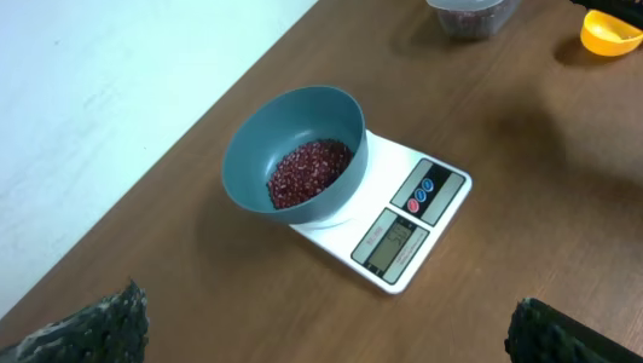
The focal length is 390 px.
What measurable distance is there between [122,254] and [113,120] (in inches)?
8.00

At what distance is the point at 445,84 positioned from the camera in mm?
527

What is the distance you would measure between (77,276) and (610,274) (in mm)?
663

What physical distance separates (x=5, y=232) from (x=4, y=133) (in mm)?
144

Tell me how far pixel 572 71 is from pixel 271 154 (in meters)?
0.380

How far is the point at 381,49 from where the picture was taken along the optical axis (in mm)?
623

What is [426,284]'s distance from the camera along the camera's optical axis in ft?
1.260

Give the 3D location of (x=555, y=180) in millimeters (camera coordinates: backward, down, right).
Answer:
(-393, -1, 240)

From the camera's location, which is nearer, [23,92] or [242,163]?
[242,163]

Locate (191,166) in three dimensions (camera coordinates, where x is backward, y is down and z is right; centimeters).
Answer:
(-63.3, -2.4, -20.7)

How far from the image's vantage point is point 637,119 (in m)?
0.396

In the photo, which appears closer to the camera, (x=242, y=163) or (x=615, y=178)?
(x=615, y=178)

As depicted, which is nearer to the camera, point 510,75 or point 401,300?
point 401,300

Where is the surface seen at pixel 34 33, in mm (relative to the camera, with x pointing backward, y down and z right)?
(-503, -188, -363)

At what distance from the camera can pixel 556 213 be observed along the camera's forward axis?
37.4 cm

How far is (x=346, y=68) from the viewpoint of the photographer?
0.628m

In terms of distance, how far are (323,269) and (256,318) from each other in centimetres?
9.0

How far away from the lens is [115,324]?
84 millimetres

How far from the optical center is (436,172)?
428 millimetres

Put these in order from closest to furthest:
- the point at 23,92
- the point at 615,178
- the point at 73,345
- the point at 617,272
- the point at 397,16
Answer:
the point at 73,345, the point at 617,272, the point at 615,178, the point at 23,92, the point at 397,16

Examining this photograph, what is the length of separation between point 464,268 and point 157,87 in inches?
20.89

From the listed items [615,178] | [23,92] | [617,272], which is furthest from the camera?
[23,92]

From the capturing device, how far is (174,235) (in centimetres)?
55.8
